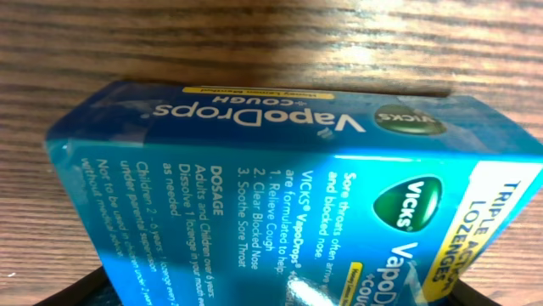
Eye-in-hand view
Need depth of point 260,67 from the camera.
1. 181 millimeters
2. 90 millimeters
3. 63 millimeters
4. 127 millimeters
3
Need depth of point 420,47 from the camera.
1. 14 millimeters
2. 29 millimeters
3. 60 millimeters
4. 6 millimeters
3
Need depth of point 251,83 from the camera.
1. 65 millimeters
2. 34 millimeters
1
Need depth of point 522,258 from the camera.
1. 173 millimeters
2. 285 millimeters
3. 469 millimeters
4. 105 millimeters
4
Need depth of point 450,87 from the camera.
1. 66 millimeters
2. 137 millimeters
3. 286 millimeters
1
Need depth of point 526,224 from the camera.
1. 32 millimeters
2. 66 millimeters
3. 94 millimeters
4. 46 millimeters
3
